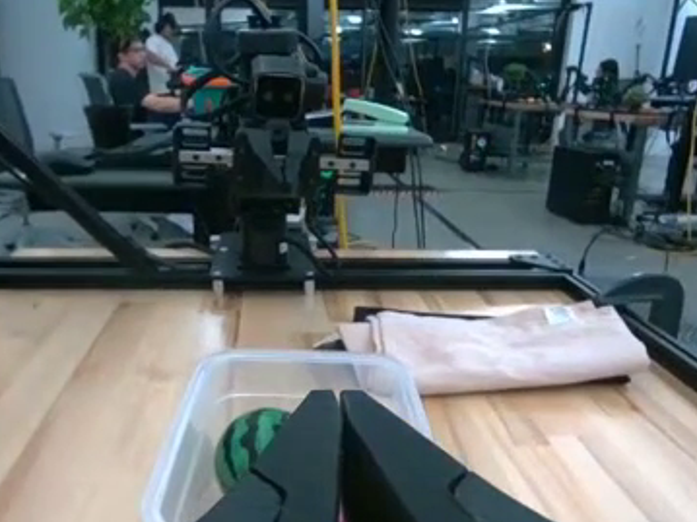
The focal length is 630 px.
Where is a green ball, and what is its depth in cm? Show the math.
Pixel: (253, 429)
Opposite edges: (217, 476), (269, 408)
Size in pixels = √((269 - 217)² + (476 - 408)²) = 86 px
Physical size ≈ 4.6 cm
Depth = focal length × physical size / size in pixels = 630 × 4.6 / 86 = 33.7 cm
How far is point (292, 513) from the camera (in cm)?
6.4
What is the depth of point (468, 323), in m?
0.605
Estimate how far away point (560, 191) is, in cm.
485.9
